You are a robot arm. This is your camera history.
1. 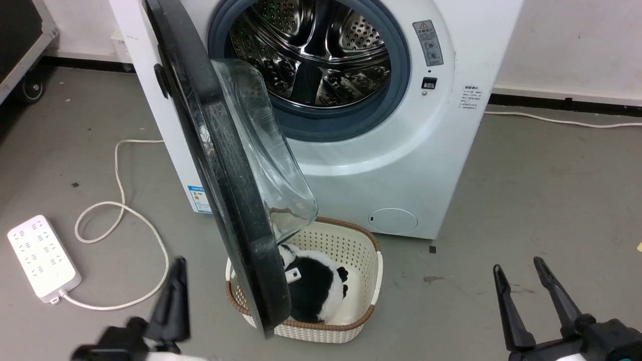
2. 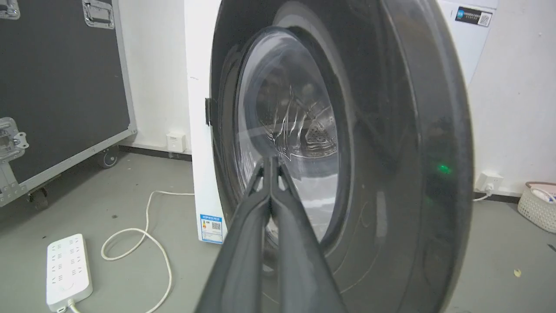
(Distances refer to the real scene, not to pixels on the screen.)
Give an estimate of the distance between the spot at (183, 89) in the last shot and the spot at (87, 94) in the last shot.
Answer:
Somewhere around 38.9 cm.
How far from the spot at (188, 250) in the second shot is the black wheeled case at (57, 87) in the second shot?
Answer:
roughly 74.5 cm
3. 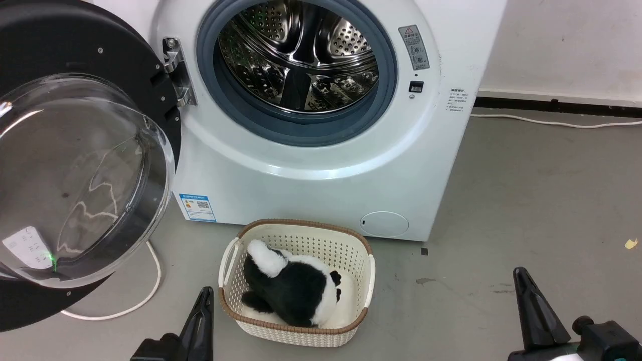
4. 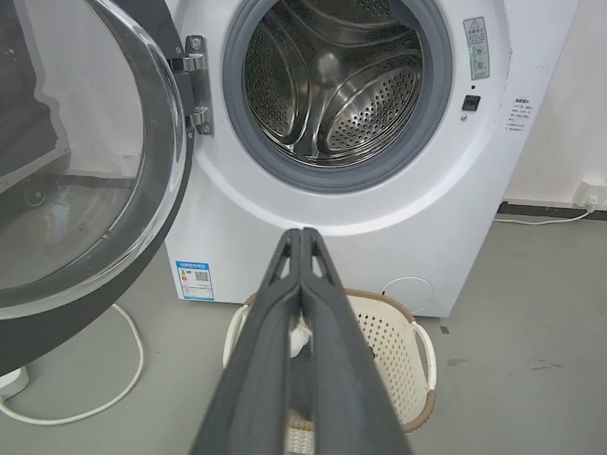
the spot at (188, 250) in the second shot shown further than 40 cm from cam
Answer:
yes
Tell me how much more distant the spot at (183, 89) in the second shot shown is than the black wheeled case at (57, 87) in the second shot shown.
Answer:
By about 34.6 cm.
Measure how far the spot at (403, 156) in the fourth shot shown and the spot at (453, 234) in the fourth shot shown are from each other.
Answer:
Estimated: 18.0 cm.
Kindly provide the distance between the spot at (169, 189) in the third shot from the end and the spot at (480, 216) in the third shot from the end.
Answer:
About 147.5 cm, straight-line.
